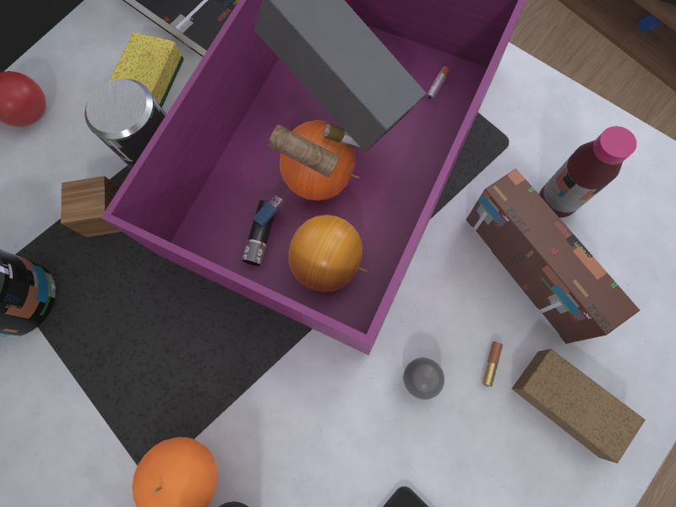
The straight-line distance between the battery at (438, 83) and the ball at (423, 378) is 34.2 centimetres.
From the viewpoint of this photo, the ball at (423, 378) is 43.5 centimetres away.
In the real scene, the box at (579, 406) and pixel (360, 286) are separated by 23.4 centimetres, point to point.
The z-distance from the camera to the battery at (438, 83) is 55.1 centimetres.
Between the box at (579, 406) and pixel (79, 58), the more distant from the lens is pixel (79, 58).
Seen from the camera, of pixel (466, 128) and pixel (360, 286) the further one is pixel (360, 286).
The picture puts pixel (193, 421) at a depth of 47.3 centimetres.
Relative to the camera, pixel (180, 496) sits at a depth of 39.4 centimetres.
